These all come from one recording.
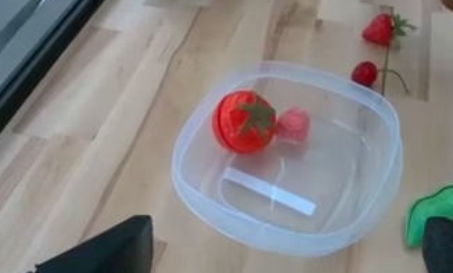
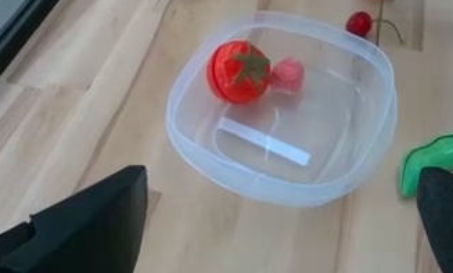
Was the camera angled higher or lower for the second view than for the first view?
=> Lower
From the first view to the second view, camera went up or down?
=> Down
